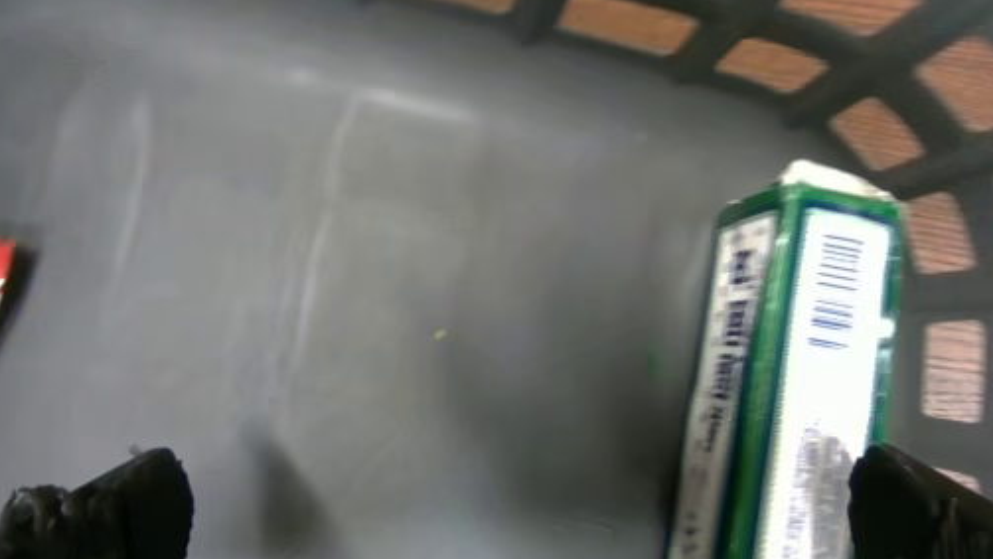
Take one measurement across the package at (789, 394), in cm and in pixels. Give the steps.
True size ≈ 3.6 cm
Edges: (696, 379), (887, 410)
Size in pixels = √((887 − 696)² + (410 − 379)²) = 193 px
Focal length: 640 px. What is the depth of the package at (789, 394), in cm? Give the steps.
Depth = focal length × true size ÷ size in pixels = 640 × 3.6 ÷ 193 = 11.9 cm
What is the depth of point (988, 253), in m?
0.120
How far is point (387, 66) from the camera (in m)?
0.134
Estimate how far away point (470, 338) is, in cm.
13.5
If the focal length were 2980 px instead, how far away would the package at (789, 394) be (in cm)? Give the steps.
Depth = focal length × true size ÷ size in pixels = 2980 × 3.6 ÷ 193 = 55.6 cm
